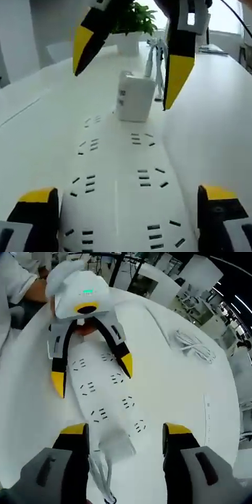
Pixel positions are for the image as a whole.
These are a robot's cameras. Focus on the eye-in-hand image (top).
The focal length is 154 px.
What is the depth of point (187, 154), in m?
0.159
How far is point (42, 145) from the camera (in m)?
0.202
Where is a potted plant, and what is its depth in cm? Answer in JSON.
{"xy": [135, 17], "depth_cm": 69.3}
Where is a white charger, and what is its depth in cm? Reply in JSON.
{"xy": [134, 95], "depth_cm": 15.6}
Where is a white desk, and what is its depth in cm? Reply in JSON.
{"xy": [247, 147], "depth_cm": 14.6}
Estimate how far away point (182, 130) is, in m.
0.195
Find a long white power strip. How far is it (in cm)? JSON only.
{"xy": [117, 183], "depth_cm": 10.7}
